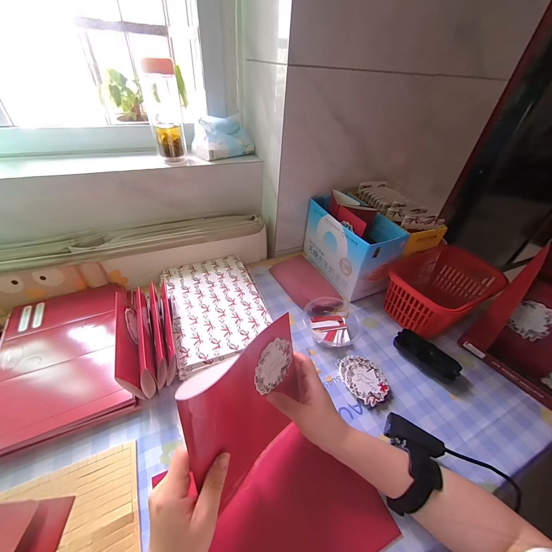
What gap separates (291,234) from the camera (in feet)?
2.26

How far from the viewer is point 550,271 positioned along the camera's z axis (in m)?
0.38

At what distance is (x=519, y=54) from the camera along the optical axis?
0.73 meters

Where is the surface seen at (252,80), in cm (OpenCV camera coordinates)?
(-5.2, -44.1, 57.9)

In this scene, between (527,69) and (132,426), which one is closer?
(132,426)

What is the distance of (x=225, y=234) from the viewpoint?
594 mm

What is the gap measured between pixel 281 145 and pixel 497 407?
2.028ft

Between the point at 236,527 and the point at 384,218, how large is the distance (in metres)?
0.58

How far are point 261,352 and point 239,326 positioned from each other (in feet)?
0.60

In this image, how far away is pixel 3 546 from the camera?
264mm

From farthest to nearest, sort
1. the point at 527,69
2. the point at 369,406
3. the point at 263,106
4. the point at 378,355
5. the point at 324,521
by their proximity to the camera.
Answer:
the point at 527,69 → the point at 263,106 → the point at 378,355 → the point at 369,406 → the point at 324,521

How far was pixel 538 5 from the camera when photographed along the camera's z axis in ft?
2.18

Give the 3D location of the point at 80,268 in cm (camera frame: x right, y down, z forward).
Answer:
(-39.1, -1.5, 51.4)

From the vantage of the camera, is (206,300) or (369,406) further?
(206,300)

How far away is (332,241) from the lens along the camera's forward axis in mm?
587

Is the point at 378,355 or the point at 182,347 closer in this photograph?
the point at 182,347

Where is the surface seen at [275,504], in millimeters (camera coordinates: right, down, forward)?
(-1, 279, 314)

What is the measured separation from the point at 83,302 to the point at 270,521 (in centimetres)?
50.4

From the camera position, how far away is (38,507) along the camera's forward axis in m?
0.29

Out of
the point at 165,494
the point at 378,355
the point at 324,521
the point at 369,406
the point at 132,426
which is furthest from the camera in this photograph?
the point at 378,355

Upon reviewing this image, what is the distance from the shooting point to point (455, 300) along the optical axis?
0.61m

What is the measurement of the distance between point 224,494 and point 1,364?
0.40 metres

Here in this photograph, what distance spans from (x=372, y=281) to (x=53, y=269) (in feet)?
2.14
